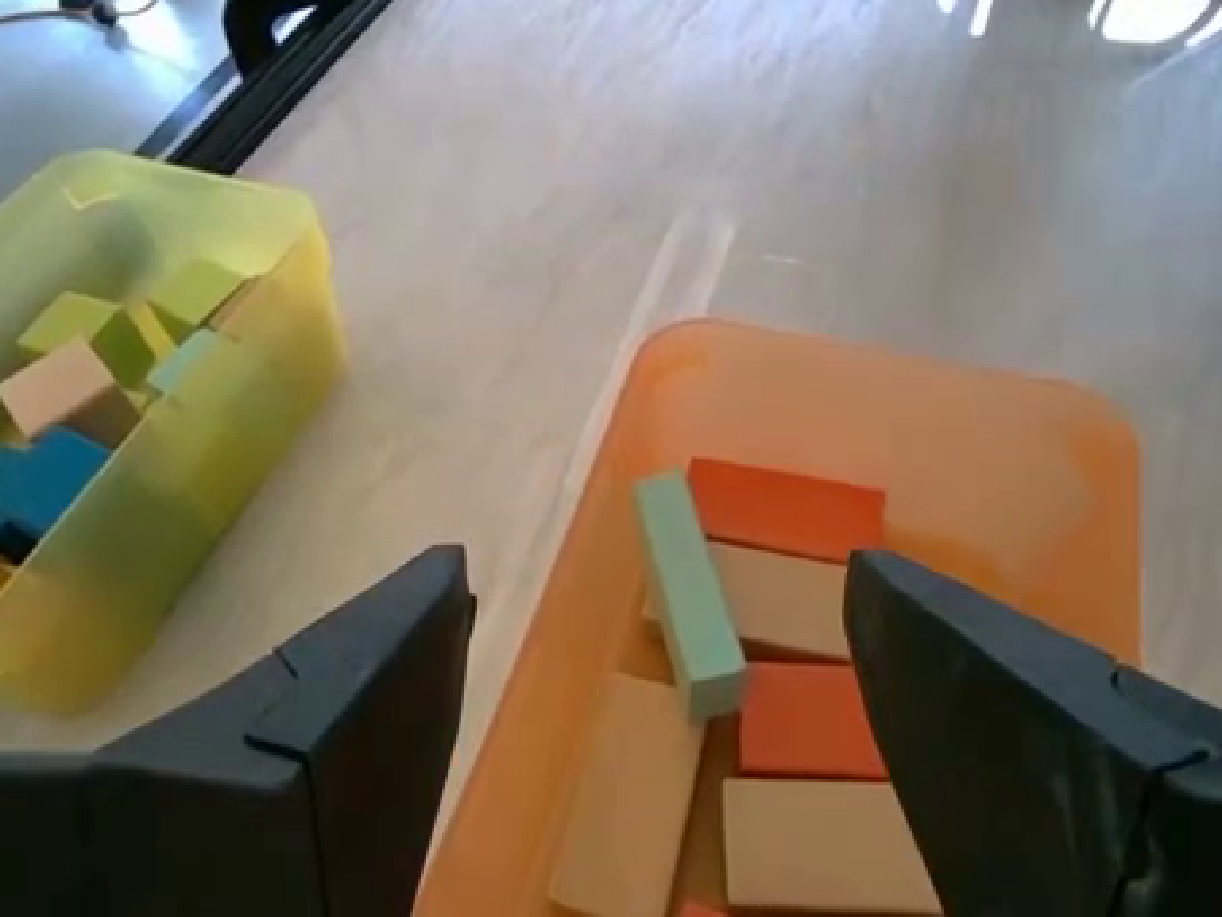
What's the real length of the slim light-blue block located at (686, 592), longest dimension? 6.4 centimeters
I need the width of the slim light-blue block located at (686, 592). 1.7 centimeters
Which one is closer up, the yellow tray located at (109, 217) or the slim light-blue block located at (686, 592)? the slim light-blue block
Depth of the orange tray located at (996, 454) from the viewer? 24.4 centimeters
